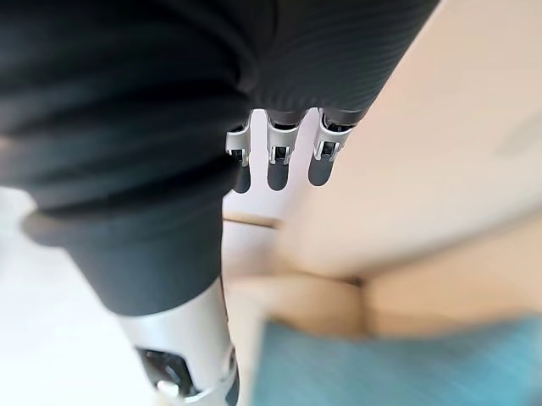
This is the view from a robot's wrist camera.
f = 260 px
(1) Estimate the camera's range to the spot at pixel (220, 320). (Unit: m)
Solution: 0.08 metres
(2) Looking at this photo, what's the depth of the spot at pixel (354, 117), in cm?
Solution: 12 centimetres
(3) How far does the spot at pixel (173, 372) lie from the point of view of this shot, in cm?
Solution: 8 centimetres
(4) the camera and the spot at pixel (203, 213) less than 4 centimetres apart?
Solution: nope
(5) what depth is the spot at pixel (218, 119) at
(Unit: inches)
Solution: 2 inches
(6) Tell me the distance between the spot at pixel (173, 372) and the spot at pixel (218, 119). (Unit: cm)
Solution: 7 centimetres
